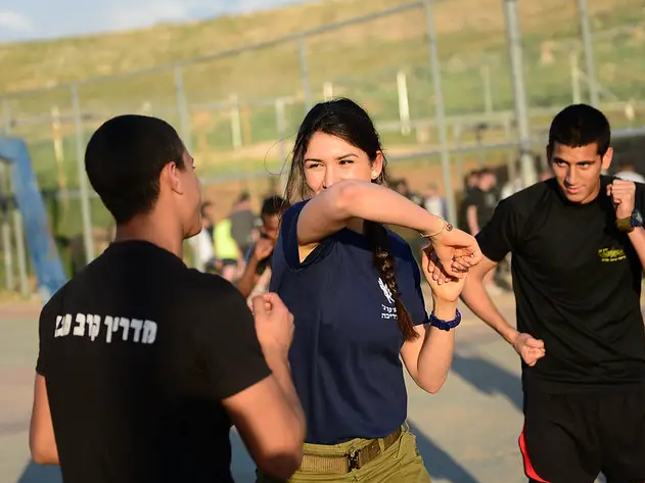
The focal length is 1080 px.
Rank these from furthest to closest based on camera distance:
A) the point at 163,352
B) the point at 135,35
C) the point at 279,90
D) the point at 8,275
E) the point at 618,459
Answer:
1. the point at 135,35
2. the point at 279,90
3. the point at 8,275
4. the point at 618,459
5. the point at 163,352

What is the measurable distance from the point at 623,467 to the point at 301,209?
187 cm

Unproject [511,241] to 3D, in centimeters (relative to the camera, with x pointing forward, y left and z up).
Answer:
(451, -79, 0)

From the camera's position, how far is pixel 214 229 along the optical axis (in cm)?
1743

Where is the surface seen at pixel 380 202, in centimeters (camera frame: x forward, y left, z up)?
(264, -14, 9)

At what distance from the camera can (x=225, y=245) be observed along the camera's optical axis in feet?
54.0

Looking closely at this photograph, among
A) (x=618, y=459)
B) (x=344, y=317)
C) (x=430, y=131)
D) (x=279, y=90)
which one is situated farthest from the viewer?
(x=279, y=90)

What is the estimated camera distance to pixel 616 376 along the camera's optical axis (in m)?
4.27

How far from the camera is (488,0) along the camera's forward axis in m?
64.3

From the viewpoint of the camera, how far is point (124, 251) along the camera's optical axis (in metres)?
2.35

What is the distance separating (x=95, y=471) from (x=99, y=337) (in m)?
0.29

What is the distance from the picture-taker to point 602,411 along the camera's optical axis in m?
4.24

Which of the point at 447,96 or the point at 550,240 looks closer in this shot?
the point at 550,240

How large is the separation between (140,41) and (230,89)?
1799 cm

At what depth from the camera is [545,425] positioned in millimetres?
4292

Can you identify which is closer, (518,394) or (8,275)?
(518,394)

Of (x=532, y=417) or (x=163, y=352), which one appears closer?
(x=163, y=352)

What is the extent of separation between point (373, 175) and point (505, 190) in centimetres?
1409

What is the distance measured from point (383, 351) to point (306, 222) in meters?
0.55

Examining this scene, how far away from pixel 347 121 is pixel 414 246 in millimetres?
15542

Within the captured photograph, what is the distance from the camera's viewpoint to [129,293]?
229 centimetres

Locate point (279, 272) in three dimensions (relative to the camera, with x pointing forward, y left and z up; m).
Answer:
(3.30, 0.13, -0.09)

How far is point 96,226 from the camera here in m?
25.9
